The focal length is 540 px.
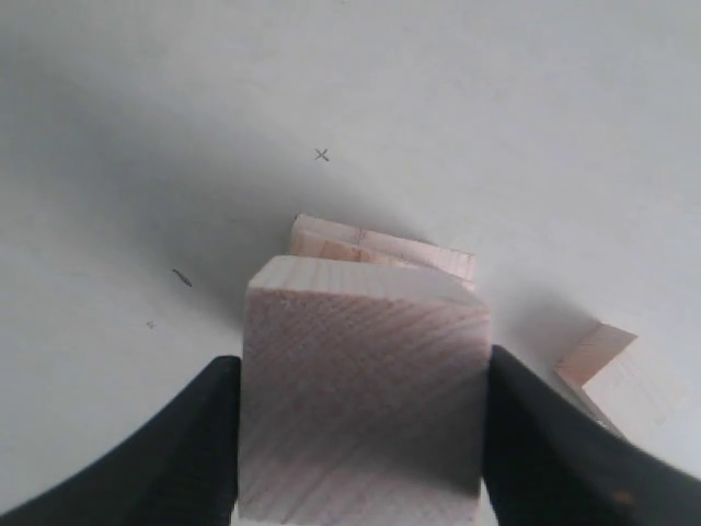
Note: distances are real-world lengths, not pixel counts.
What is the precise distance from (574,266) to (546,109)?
0.296 feet

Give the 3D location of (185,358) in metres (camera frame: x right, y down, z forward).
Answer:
(-0.094, 0.068, 0.312)

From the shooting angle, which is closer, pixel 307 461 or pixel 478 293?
pixel 307 461

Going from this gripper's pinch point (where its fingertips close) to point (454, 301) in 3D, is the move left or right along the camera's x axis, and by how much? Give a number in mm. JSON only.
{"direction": "right", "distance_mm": 20}

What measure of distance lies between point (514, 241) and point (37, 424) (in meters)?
0.293

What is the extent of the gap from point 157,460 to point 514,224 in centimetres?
26.1

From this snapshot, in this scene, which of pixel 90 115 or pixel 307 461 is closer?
pixel 307 461

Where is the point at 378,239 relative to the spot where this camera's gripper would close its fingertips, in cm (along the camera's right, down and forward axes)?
(1.1, -3.5, 10.9)

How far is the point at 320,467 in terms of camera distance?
9.2 centimetres

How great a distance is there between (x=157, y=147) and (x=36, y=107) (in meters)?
0.073

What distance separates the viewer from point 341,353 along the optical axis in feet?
0.347

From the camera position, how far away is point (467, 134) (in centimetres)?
30.7

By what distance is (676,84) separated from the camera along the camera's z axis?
30.4cm

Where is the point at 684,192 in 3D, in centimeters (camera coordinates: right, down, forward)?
(18.7, -2.7, 30.4)

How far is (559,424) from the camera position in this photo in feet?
0.284

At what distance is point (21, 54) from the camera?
12.28 inches

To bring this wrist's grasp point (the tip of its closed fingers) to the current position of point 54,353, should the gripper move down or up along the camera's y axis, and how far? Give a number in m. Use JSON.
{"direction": "down", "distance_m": 0.031}

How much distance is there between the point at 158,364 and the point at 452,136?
213 millimetres

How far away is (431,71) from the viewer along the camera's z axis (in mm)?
307

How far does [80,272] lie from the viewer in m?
0.313

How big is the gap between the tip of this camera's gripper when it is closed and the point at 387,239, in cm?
11.5

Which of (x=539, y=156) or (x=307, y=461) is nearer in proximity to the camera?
(x=307, y=461)

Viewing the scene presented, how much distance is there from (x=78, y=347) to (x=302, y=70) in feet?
0.671

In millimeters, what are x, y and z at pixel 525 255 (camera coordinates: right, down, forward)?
(100, 8, 306)

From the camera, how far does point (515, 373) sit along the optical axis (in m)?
0.104
